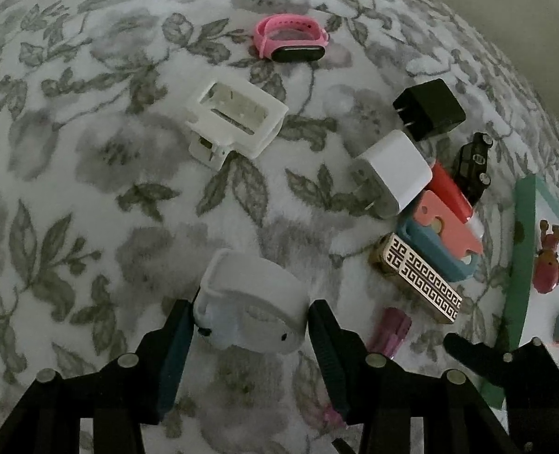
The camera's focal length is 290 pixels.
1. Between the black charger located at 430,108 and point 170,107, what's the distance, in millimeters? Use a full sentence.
The distance from the black charger located at 430,108 to point 170,107 is 190 mm.
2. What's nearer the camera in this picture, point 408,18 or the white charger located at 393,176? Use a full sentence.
From the camera's viewpoint, the closer of point 408,18 and the white charger located at 393,176 is the white charger located at 393,176.
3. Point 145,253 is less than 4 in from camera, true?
nope
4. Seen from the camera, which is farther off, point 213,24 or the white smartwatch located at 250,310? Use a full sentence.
Ranking point 213,24 and the white smartwatch located at 250,310 by depth, the farther comes out as point 213,24.
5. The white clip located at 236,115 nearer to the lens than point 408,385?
nope
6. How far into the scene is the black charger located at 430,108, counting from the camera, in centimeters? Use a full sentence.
The black charger located at 430,108 lies at roughly 18.4 cm from the camera.
